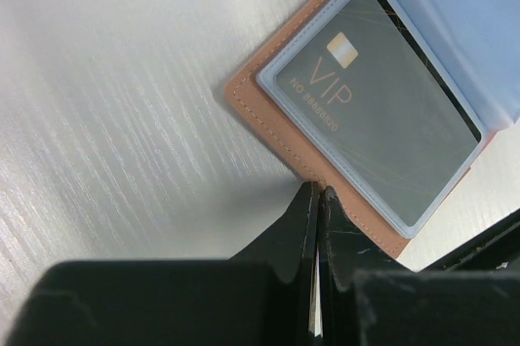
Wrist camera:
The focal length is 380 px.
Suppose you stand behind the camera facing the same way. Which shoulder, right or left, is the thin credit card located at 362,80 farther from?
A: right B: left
B: left
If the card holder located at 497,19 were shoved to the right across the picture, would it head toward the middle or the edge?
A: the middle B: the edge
B: the edge
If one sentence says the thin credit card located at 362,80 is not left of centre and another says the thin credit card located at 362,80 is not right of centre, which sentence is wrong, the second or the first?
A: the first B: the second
B: the second
